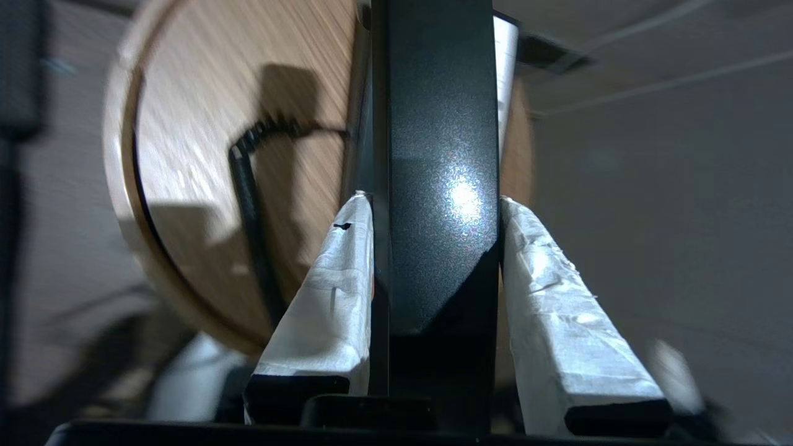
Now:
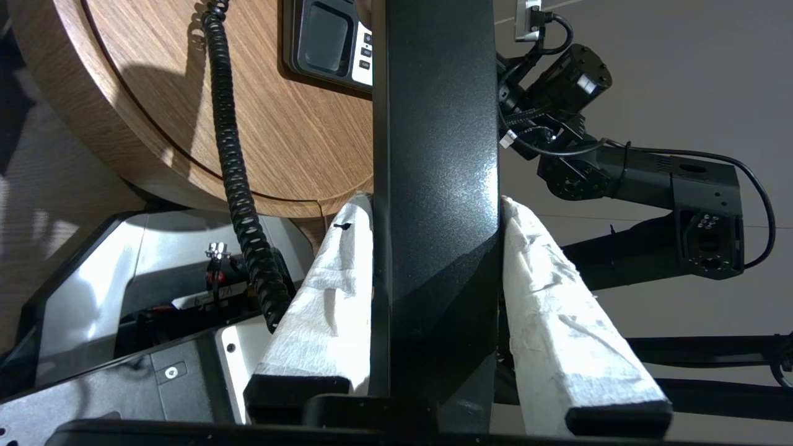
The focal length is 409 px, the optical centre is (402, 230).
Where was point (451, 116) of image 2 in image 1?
moved
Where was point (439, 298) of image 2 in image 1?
moved
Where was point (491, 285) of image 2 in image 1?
on the gripper
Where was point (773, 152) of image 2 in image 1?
out of view
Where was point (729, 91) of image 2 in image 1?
out of view
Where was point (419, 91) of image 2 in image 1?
moved
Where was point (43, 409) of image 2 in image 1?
out of view
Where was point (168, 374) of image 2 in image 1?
out of view
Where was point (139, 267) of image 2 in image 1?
hidden
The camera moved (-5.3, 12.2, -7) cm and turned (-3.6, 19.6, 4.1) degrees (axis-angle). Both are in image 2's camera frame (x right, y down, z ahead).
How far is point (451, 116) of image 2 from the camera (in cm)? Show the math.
Same point in image 1: it moved, so can't triangulate
Estimated depth: about 10.7 cm
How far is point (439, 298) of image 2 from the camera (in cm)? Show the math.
Same point in image 1: it moved, so can't triangulate
Estimated depth: about 9.9 cm
